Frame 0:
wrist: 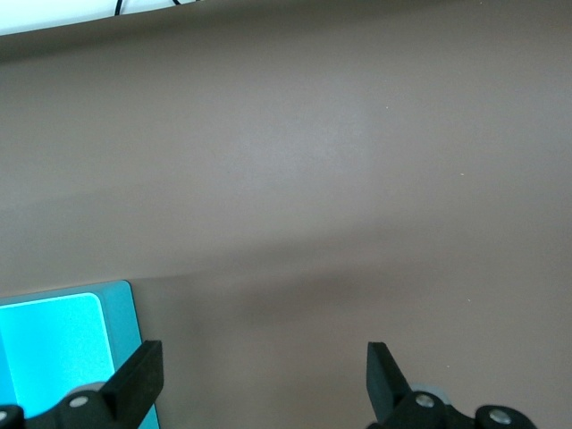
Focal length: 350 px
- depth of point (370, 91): 20.3 inches.
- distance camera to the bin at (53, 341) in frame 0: 21.7 inches.
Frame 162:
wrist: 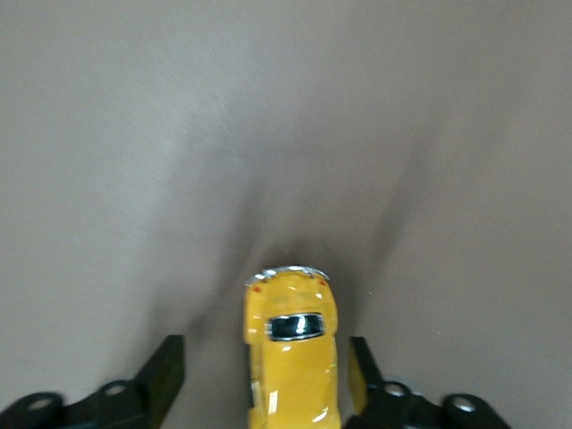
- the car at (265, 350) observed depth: 5.8 inches.
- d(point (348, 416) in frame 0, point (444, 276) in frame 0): 10.9 inches.
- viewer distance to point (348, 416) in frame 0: 22.2 inches.
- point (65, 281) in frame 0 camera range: 21.6 inches.
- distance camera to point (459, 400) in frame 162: 4.1 inches.
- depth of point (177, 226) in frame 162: 6.8 inches.
